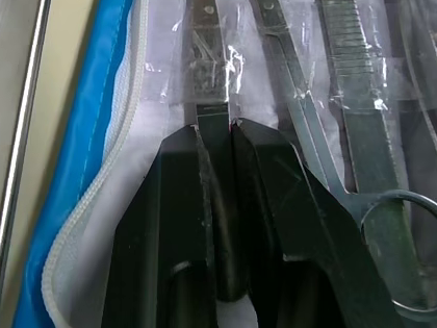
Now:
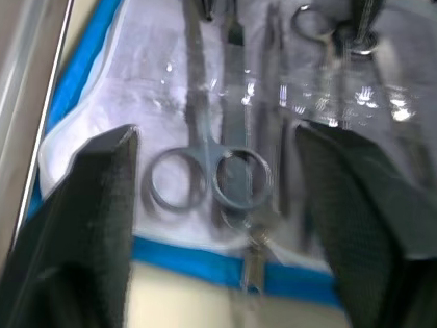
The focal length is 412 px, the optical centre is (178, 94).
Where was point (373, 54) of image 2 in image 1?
out of view
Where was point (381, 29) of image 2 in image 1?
out of view
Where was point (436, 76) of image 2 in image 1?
out of view
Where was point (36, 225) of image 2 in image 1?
on the gripper
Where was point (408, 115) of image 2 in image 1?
out of view
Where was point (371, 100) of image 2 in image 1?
out of view
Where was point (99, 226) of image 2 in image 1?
on the gripper
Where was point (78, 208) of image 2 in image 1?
on the gripper
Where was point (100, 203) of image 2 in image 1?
on the gripper
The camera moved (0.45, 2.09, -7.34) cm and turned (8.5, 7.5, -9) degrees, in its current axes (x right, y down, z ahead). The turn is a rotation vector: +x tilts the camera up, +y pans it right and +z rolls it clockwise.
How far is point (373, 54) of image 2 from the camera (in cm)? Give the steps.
Same point in image 1: out of view, so can't triangulate
Estimated depth: about 20.8 cm
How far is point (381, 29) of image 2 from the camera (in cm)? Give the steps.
Same point in image 1: out of view, so can't triangulate
Estimated depth: about 22.0 cm
